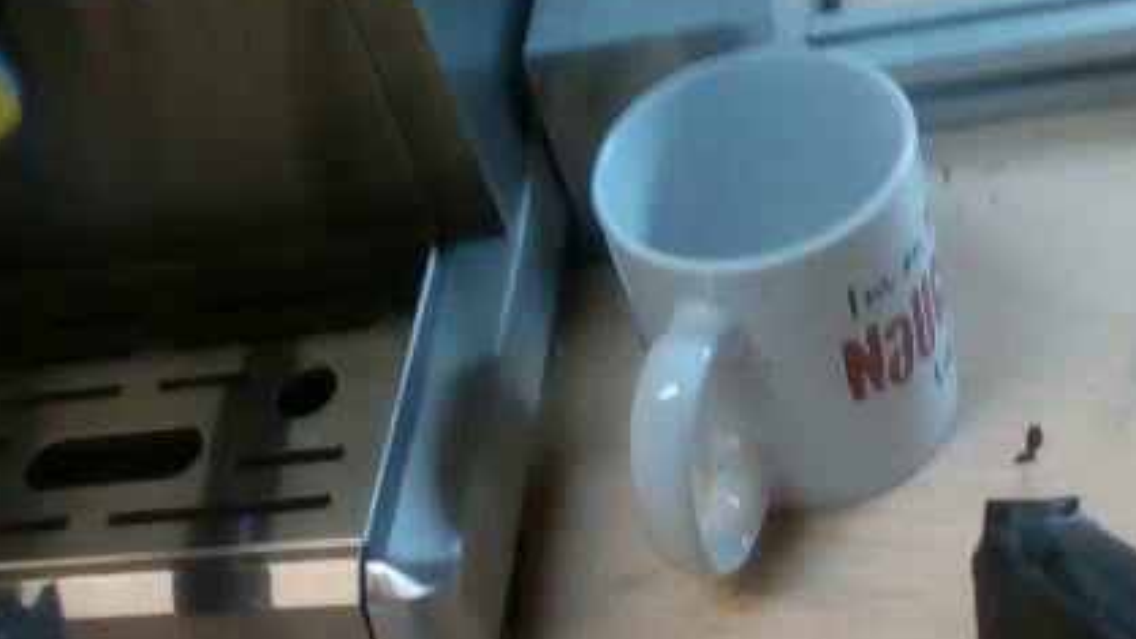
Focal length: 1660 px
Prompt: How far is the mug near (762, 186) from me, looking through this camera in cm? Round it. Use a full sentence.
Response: The mug near (762, 186) has a depth from the camera of 46 cm.

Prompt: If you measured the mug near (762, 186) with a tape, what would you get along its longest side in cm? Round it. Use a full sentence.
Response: Lengthwise, the mug near (762, 186) comes in at around 12 cm.

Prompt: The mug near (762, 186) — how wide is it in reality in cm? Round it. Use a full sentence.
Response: The breadth of the mug near (762, 186) is about 8 cm.

